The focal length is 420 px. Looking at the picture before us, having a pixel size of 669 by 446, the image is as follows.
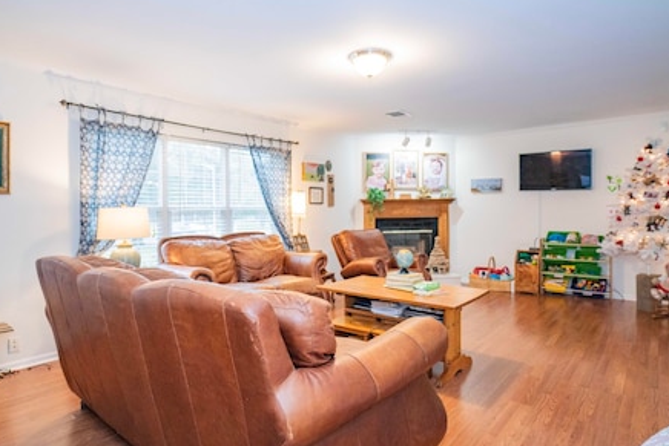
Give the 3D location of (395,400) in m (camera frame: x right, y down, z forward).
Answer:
(0.25, 0.72, 1.73)

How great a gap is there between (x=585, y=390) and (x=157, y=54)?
3.87 m

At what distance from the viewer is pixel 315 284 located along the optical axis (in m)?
4.40

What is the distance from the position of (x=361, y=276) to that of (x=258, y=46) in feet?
7.97

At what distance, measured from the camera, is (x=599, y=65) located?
135 inches

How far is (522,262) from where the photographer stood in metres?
6.00

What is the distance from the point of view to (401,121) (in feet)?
18.4

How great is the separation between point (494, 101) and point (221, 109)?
10.1 ft

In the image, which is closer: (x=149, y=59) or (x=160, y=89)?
(x=149, y=59)

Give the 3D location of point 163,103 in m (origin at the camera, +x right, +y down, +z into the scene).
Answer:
(-1.79, -1.26, 4.34)

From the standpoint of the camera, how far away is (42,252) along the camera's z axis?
3546 millimetres

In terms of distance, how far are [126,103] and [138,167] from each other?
64cm

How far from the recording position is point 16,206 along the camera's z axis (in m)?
3.39

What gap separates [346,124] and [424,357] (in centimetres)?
447

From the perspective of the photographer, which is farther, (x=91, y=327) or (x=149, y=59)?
(x=149, y=59)

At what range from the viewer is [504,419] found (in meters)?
2.46

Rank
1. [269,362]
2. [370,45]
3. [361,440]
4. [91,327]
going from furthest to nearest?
[370,45] > [91,327] > [361,440] > [269,362]

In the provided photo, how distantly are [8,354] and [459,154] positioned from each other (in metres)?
6.12

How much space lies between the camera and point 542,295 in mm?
5784

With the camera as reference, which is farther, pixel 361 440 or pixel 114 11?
pixel 114 11

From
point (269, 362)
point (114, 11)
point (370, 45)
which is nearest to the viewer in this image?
point (269, 362)

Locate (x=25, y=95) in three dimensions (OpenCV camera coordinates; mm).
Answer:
(-2540, -1052, 3414)

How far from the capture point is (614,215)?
5087 millimetres
